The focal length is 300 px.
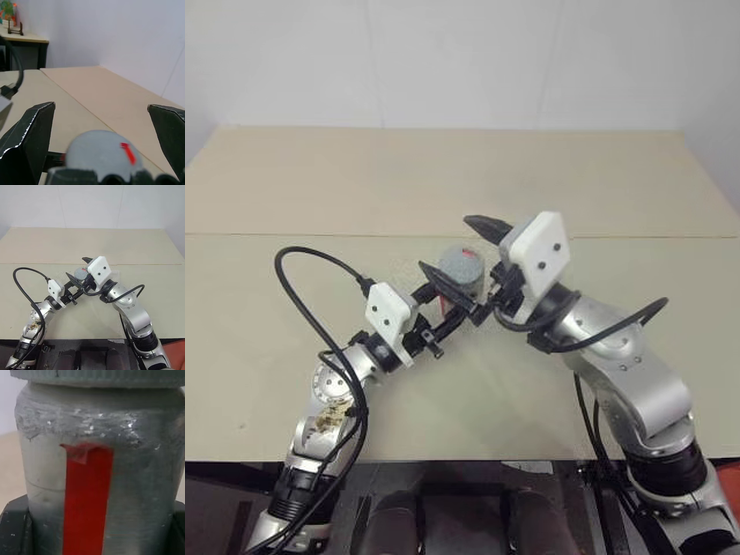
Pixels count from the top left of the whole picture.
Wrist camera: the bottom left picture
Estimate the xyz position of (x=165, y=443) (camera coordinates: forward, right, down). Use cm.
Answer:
(6.4, 1.5, -0.4)

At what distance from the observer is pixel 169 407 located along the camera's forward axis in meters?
0.064

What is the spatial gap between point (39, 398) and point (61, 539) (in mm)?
33

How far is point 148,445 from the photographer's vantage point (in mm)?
62

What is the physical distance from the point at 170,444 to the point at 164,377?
1.4 cm

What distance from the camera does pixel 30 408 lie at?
65 mm

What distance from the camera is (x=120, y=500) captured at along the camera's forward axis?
0.208ft

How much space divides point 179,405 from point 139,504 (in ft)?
0.075

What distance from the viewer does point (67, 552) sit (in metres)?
0.065

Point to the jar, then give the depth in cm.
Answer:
(101, 499), 6.2 cm

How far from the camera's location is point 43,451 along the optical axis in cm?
6.4

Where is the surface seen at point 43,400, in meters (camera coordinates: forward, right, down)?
(0.063, -0.011, -0.013)

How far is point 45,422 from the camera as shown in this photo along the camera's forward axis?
0.205ft

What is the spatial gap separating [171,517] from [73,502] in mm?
28

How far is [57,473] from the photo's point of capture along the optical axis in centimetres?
6.4
